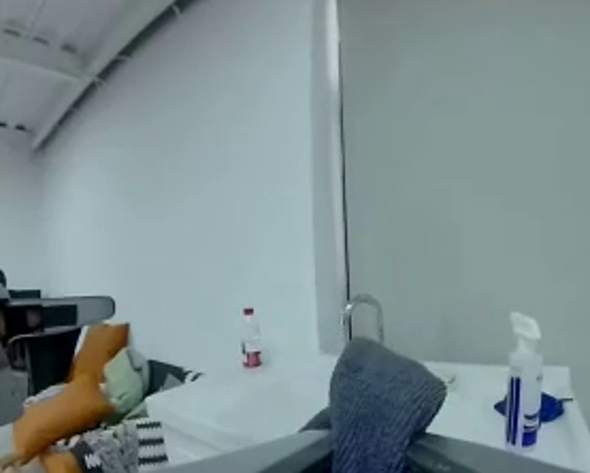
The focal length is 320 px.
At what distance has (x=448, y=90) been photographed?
102.3 cm

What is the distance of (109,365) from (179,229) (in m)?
0.863

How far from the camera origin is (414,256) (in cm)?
106.6

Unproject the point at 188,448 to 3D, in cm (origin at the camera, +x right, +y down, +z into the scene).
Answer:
(-30.1, 53.9, 74.9)

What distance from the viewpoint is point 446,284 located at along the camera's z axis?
991mm

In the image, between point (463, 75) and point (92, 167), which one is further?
point (92, 167)

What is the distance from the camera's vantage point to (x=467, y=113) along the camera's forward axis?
0.979 metres

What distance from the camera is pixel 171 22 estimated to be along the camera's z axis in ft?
6.190

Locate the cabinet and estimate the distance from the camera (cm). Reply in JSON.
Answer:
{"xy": [250, 408], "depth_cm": 71.7}

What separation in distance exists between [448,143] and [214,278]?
1.080 m

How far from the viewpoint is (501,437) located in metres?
0.448

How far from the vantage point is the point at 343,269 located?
122.8cm

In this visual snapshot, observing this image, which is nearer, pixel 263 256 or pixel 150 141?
pixel 263 256

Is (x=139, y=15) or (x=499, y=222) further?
(x=139, y=15)

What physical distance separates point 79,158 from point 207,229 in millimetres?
1973

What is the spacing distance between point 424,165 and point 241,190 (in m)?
0.719

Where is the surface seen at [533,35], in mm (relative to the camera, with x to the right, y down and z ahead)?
(779, -736, 839)

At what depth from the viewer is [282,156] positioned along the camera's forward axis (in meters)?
1.215
